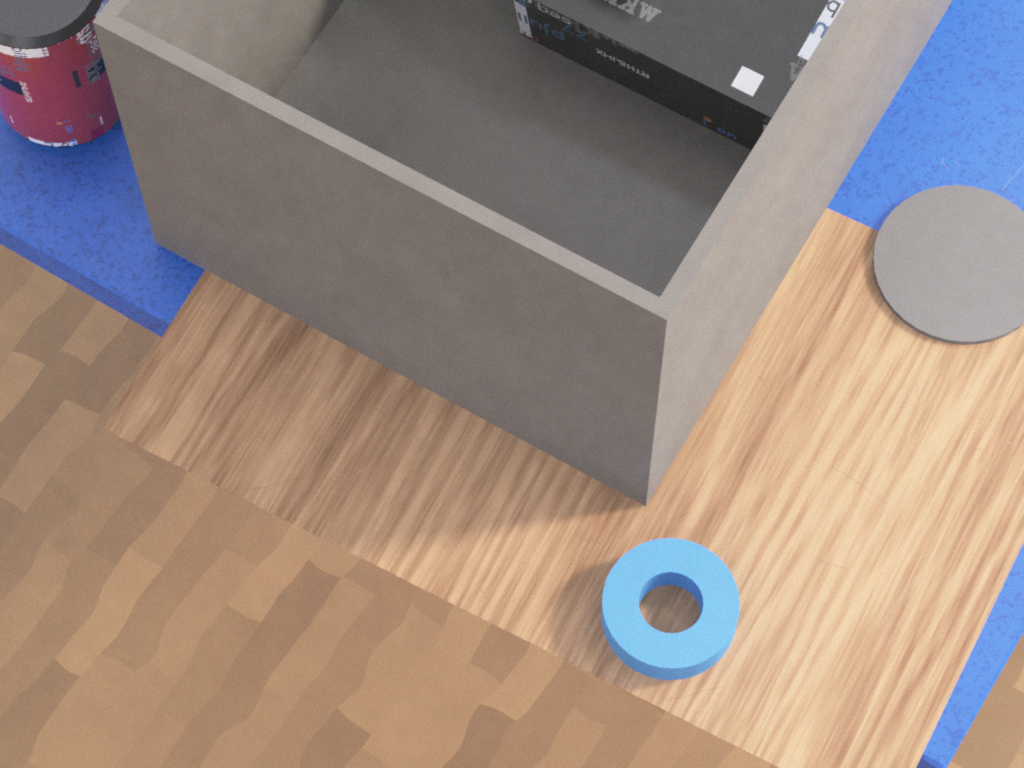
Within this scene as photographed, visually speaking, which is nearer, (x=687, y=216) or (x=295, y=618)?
(x=687, y=216)

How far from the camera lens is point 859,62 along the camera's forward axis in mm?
1258

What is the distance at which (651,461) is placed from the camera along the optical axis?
50.04 inches

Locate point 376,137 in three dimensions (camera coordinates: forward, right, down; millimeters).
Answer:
(1410, -74, -134)

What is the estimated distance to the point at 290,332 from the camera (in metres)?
1.366

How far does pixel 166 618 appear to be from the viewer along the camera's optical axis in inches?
89.55

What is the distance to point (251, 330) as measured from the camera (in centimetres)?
136.6

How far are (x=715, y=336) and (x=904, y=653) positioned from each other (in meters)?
0.186

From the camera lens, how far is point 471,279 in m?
1.201

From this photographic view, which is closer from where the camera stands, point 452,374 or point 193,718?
point 452,374

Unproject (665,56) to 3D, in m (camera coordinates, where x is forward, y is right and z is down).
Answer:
(1.358, 0.080, -0.171)

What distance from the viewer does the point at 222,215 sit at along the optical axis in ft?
4.271

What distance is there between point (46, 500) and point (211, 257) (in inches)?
39.72

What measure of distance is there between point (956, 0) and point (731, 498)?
1.075 feet

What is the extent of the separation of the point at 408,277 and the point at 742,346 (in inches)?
8.30

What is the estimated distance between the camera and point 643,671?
50.52 inches

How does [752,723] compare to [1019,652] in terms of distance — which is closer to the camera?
[752,723]
